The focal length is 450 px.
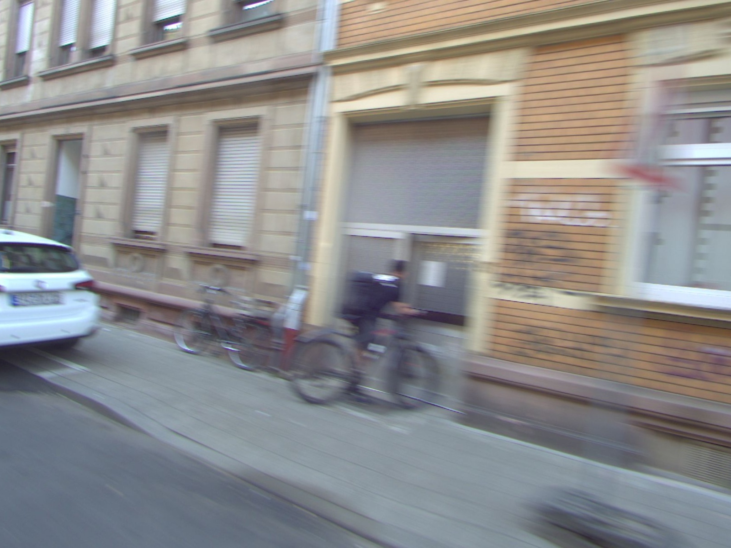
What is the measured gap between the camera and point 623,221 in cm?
444

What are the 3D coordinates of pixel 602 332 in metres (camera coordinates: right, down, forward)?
(2.31, 0.55, 4.47)

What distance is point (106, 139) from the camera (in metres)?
8.68

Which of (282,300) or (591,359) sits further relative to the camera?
(282,300)

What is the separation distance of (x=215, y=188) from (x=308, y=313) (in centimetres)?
282

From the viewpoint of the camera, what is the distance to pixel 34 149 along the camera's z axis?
10028mm

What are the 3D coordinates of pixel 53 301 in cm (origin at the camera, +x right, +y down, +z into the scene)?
(-351, 30, 492)

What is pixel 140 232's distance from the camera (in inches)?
330

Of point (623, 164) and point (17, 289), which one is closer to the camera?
point (623, 164)

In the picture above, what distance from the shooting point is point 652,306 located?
4221mm

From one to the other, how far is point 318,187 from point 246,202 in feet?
5.02

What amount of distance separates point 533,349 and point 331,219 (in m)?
2.98

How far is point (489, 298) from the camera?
16.3ft

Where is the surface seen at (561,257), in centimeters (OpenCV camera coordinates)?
(200, -16, 470)

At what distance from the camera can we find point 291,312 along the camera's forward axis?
6.04 meters

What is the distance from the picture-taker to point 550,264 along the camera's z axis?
4735mm

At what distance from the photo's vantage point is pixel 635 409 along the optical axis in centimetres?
421

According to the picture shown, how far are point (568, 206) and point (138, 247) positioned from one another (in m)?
6.93

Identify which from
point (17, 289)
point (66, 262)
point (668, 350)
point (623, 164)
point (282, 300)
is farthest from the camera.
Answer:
point (282, 300)

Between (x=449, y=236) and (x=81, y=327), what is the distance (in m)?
4.53

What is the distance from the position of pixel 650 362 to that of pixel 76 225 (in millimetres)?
9849

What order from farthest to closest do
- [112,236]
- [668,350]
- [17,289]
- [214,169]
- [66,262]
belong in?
[112,236] > [214,169] > [66,262] > [17,289] > [668,350]

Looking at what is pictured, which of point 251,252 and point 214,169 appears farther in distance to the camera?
point 214,169
